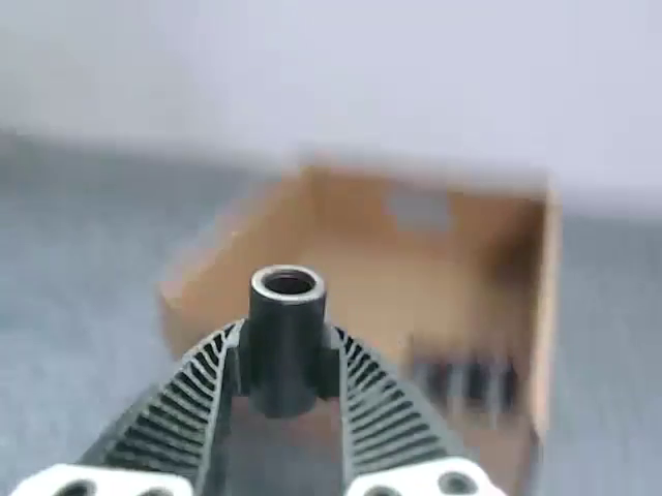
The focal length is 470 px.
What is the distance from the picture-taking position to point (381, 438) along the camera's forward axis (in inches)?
3.33

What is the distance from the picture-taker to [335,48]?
0.455m

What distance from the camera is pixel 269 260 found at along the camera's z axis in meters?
0.338

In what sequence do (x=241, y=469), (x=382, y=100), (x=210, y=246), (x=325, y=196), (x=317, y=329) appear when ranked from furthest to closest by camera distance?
(x=382, y=100) → (x=325, y=196) → (x=210, y=246) → (x=241, y=469) → (x=317, y=329)

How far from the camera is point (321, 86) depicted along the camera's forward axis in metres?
0.481

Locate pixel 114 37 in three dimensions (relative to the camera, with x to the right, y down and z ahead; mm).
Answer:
(-253, -238, 529)

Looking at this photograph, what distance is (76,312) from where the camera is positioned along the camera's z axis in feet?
1.084

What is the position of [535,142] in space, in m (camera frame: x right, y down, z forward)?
(0.184, -0.099, 0.437)

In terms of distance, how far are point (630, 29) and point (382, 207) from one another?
23.8cm

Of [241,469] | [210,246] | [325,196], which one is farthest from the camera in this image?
[325,196]

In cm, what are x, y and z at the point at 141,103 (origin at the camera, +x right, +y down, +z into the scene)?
(-23.9, -17.5, 56.8)

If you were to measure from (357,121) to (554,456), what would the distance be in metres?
0.361

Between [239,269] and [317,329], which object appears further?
[239,269]

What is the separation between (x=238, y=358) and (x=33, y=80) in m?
0.658

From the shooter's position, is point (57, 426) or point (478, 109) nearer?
point (57, 426)

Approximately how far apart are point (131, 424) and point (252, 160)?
47.8cm

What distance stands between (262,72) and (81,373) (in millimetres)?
344

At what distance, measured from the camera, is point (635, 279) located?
0.332 metres

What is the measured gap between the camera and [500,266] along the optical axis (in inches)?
13.73

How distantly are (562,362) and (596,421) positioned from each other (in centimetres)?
3.9

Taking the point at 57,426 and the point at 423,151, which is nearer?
the point at 57,426

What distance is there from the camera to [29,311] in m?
0.334

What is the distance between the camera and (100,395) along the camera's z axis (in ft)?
0.883
